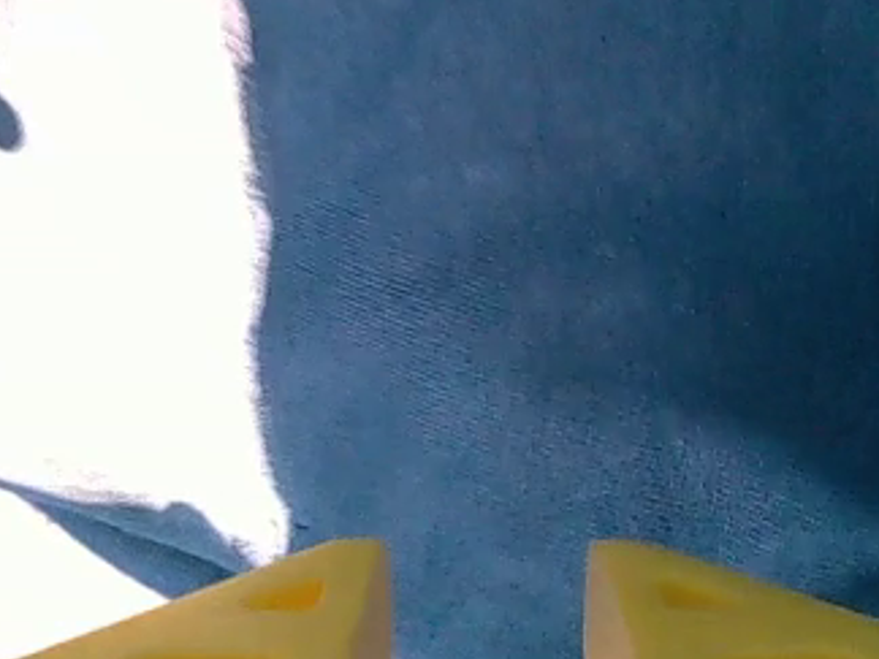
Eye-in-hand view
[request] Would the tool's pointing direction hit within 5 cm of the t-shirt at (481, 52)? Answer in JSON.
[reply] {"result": true}
